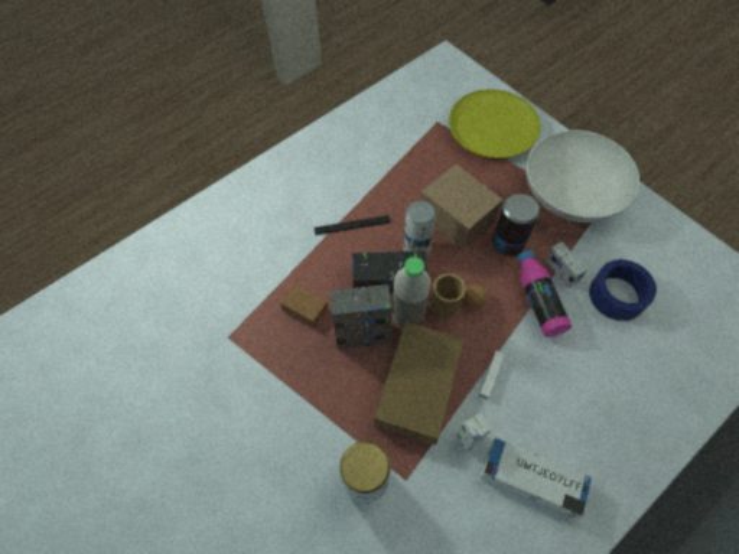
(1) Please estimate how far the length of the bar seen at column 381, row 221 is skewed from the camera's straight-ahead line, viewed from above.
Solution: 80 degrees.
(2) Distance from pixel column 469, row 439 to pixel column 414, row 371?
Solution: 5.6 inches.
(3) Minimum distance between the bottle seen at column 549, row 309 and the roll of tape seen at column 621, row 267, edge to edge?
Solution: 2.7 inches.
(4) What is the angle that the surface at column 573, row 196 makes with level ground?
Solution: 0 degrees.
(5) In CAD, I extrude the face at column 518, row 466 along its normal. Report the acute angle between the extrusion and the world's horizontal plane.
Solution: 90 degrees.
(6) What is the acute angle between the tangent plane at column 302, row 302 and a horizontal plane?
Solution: 0 degrees.
